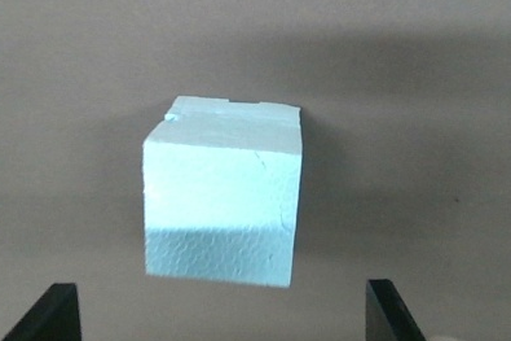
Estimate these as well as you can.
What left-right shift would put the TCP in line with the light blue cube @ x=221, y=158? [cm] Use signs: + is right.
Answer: -0.2
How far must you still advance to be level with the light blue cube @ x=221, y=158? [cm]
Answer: 1.9
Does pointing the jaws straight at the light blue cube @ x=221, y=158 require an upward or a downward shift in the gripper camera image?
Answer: up
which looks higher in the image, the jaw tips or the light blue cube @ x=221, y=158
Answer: the light blue cube @ x=221, y=158
